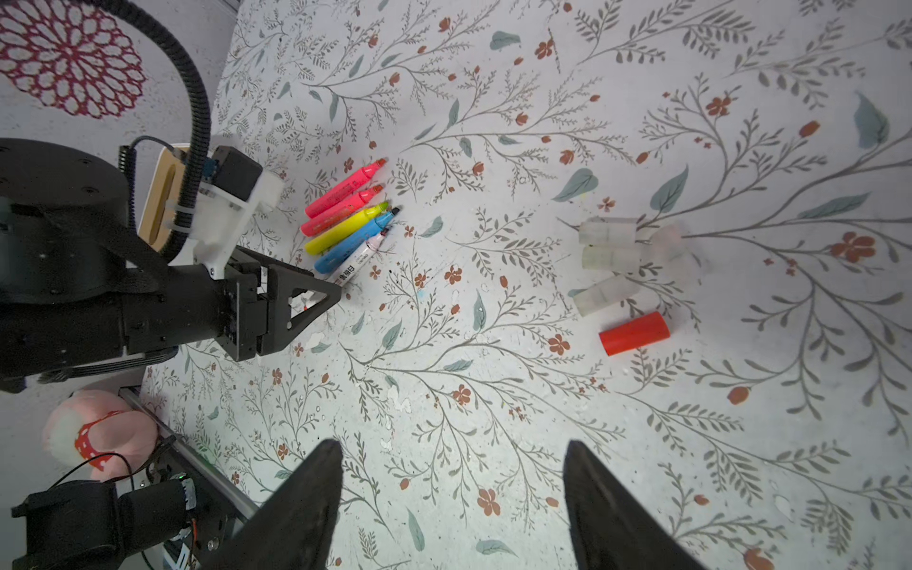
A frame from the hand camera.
To reach the blue pen at x=343, y=250, the red cap at x=644, y=331 would have to move horizontally in the image, toward the left.
Carrying the red cap at x=644, y=331 to the yellow pen at x=359, y=218 means a horizontal move to the left in the frame.
The red cap at x=644, y=331 is the target; the vertical direction the yellow pen at x=359, y=218 needs to travel in the image is down.
Camera depth of the blue pen at x=343, y=250 relative to the red cap at x=644, y=331: farther.
